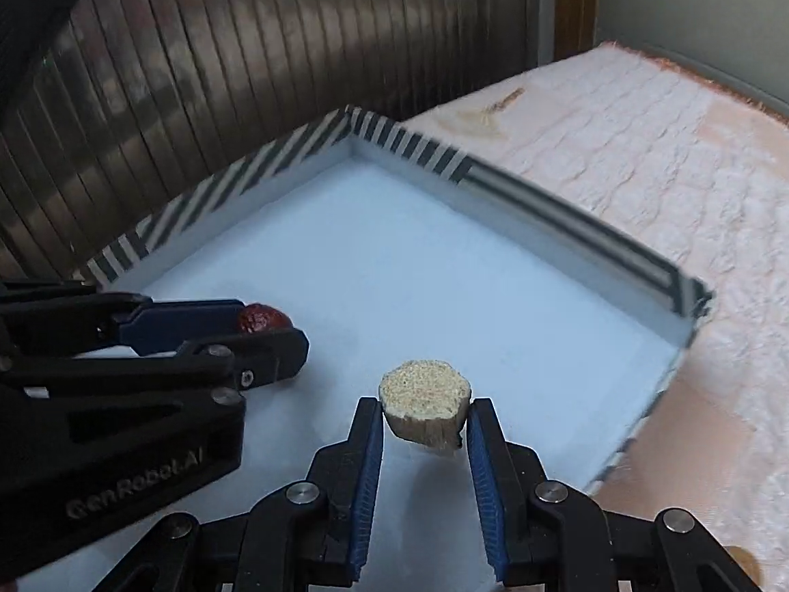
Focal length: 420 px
Operator: What would you say the width of the pale cut chunk at <426, 398> is (cm)?
Robot: Probably around 2.5 cm.
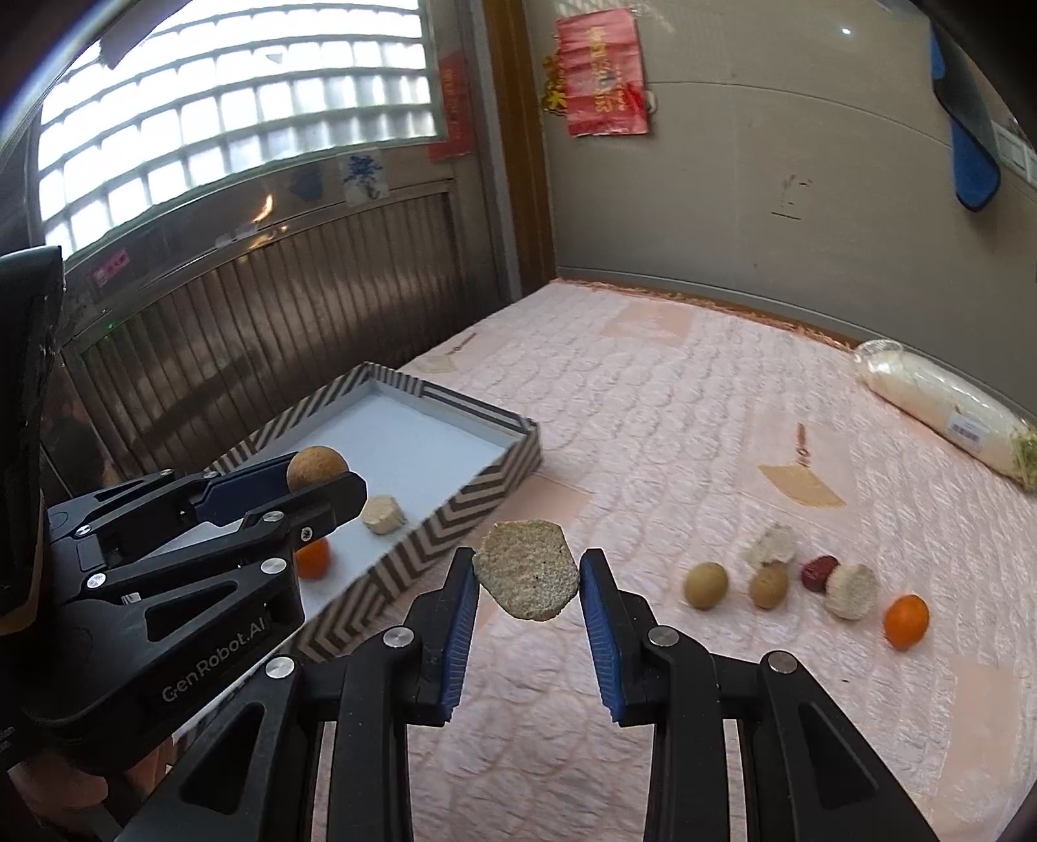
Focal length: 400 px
Operator: What would you say the width of the pale rough chunk at <524, 559> is (cm)?
Robot: Probably around 2.6 cm.
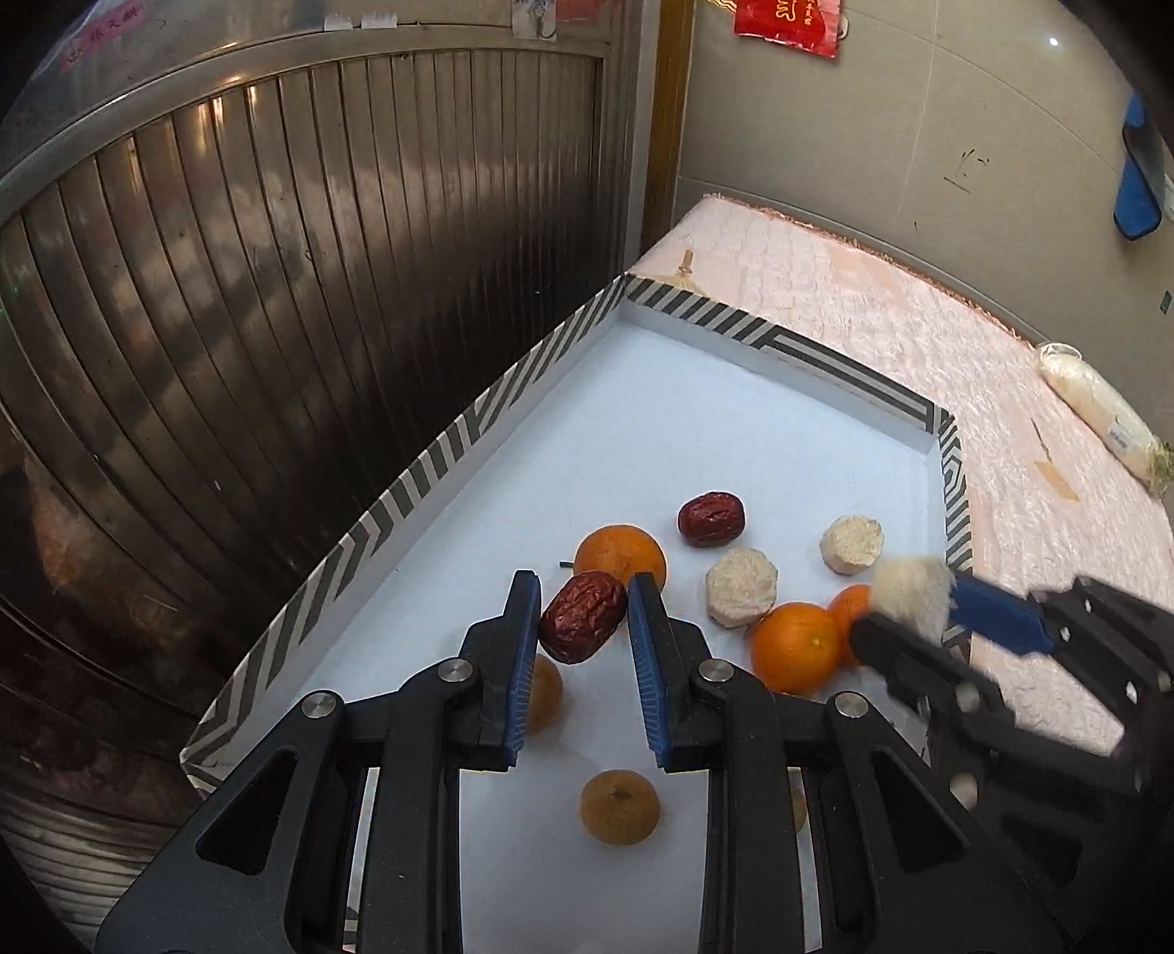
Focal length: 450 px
Operator: What would you say the width of the red date at <588, 607> is (cm)?
Robot: Probably around 1.8 cm.
